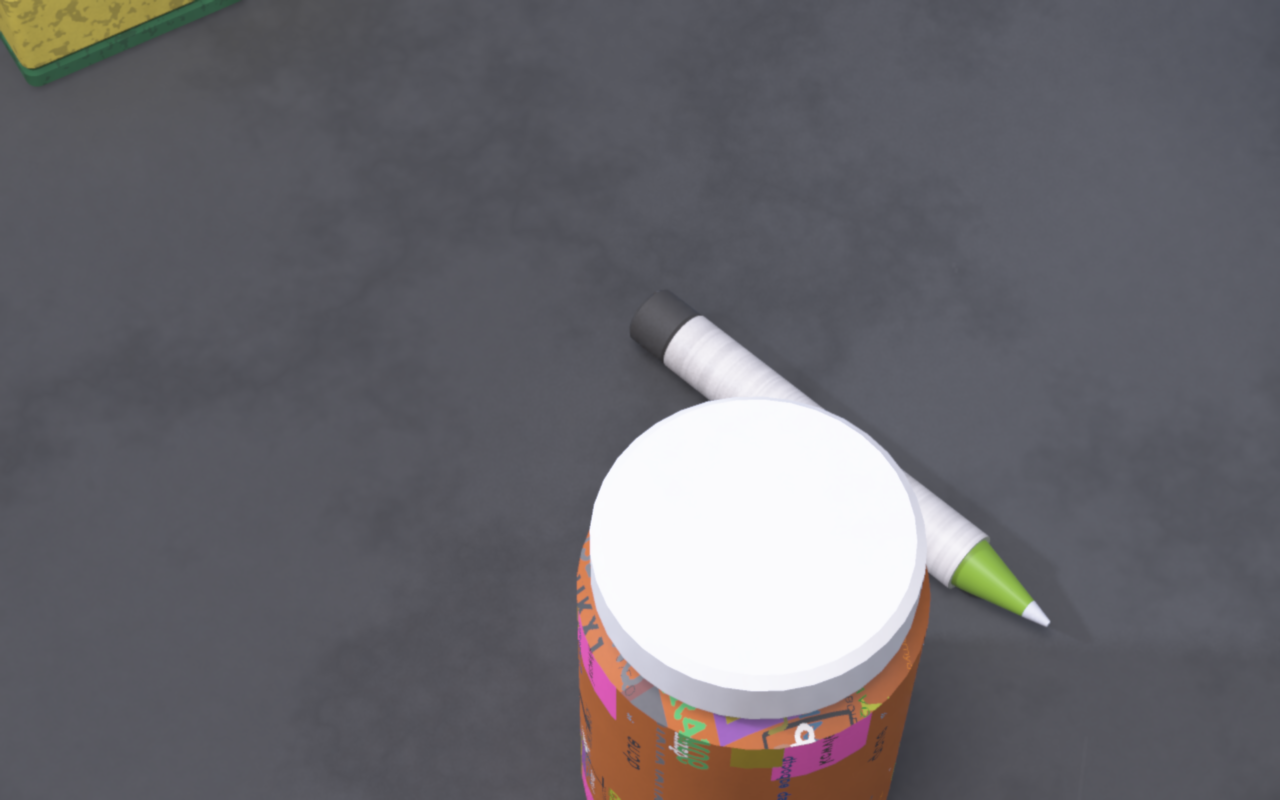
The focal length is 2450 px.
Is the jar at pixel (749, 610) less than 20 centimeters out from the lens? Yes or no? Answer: No
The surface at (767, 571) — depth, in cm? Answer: 42.3
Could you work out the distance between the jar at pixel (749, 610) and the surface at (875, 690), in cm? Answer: 3.0
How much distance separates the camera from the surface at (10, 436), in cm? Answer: 55.4
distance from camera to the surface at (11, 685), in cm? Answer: 52.1
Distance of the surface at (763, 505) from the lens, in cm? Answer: 43.0
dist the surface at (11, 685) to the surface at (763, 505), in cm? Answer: 18.5
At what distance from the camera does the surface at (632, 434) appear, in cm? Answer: 55.6
